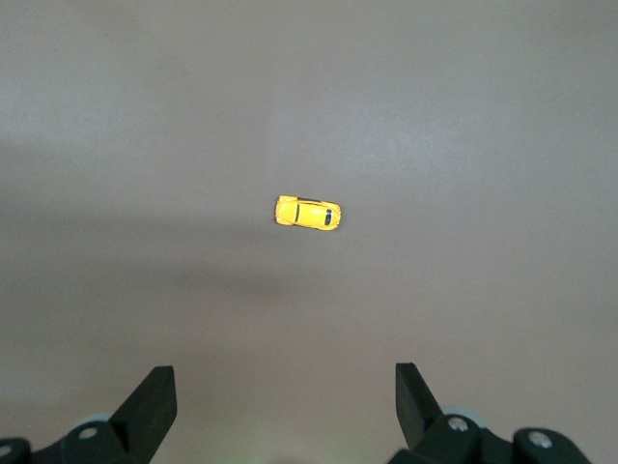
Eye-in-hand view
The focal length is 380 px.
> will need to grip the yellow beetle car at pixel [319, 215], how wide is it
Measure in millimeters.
Roughly 43 millimeters.
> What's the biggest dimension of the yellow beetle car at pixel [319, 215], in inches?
Around 4.1 inches, longest side.
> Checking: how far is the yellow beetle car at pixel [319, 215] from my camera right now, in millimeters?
Roughly 586 millimeters from the viewpoint.
